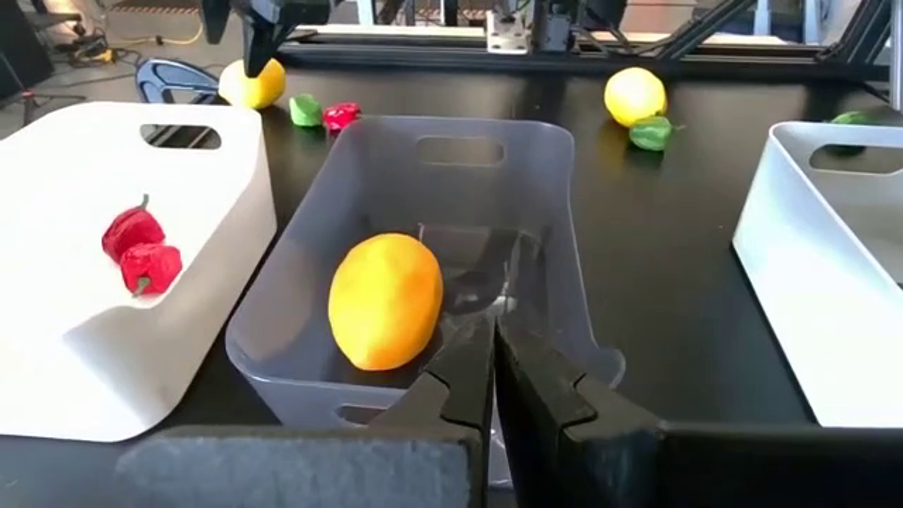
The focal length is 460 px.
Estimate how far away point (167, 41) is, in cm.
322.9
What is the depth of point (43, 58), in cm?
268.9
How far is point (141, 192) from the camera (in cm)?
32.3
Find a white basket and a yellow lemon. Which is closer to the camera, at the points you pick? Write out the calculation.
White basket: pixel (102, 347), depth: about 17.4 cm
Yellow lemon: pixel (387, 280), depth: about 21.0 cm
Compare the depths: 17.4 < 21.0
Closer to the camera: white basket
